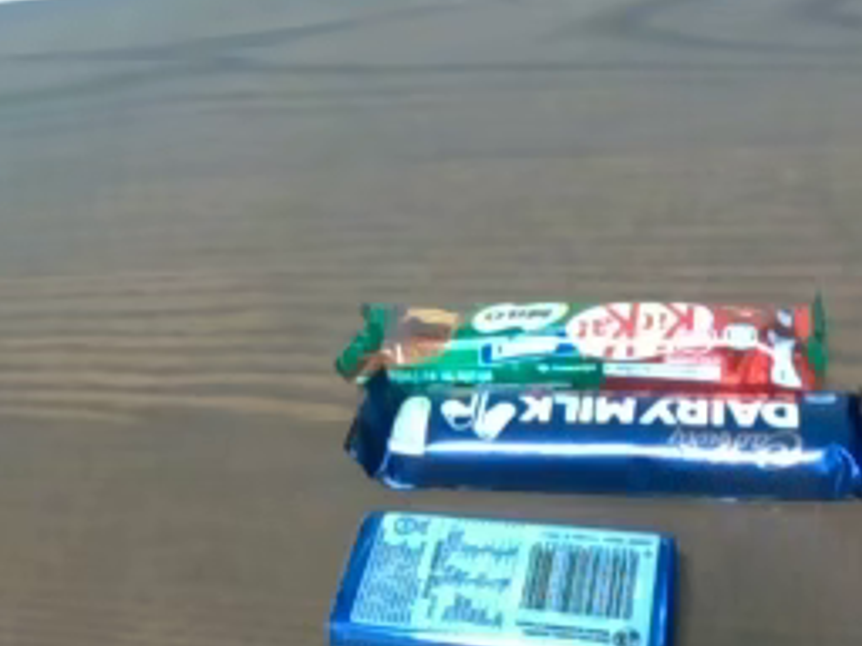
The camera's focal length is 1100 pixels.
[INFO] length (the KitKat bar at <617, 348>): 0.14 metres
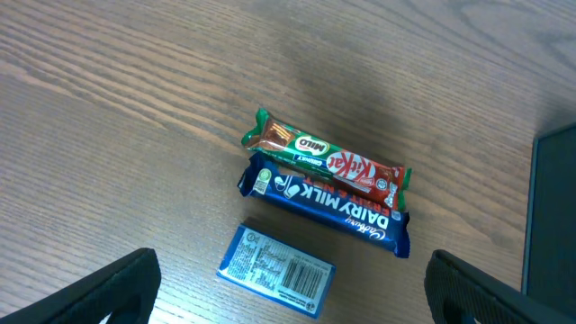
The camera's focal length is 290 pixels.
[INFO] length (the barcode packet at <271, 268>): 0.07 metres
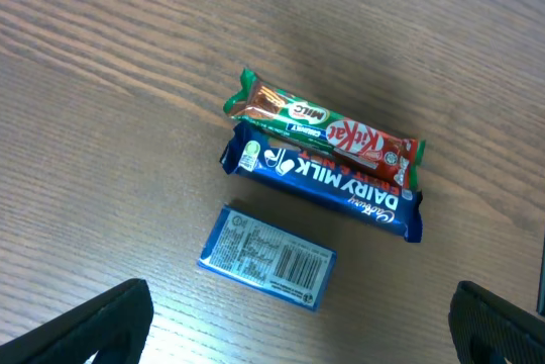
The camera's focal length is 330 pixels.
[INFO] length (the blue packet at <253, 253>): 0.08 metres
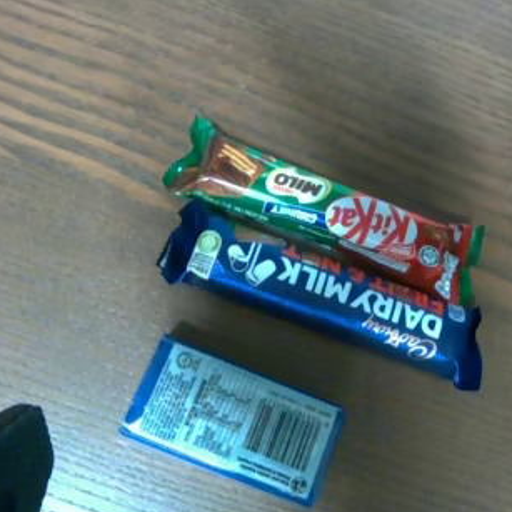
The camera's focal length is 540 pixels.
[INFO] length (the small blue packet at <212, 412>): 0.08 metres
